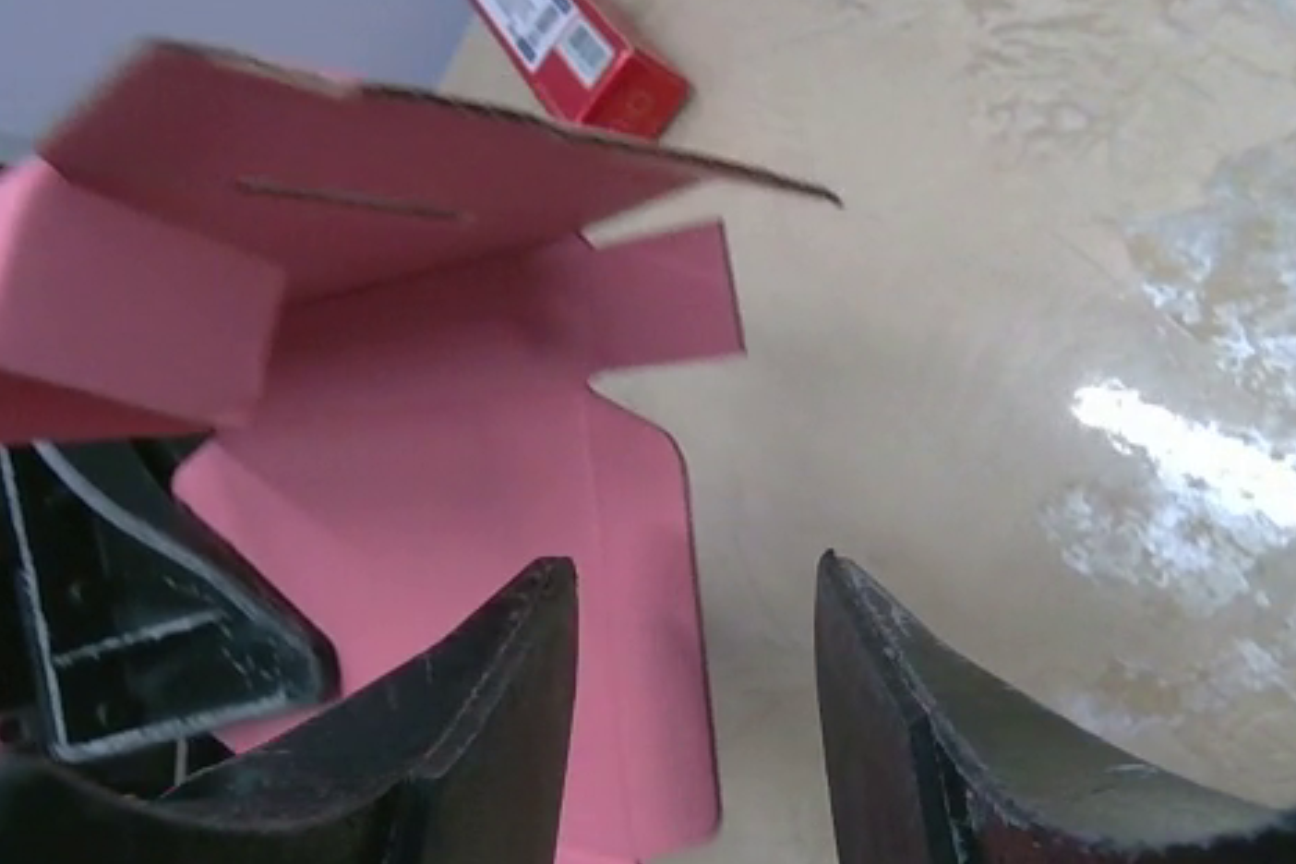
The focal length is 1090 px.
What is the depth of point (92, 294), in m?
0.114
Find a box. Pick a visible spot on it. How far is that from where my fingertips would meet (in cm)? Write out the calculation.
Where the fingertips would meet: at (690, 580), depth ≈ 14.9 cm
Box: at (596, 73), depth ≈ 47.0 cm
Forward = object depth − fingertip depth = 47.0 − 14.9 = 32.1 cm
Right of the fingertips ≈ -4.3 cm
Down from the fingertips ≈ -18.0 cm
Distance = √(forward² + right² + down²) = √(32.1² + (-4.3)² + (-18.0)²) = 37.1 cm
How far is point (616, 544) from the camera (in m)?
0.171
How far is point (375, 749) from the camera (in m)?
0.082
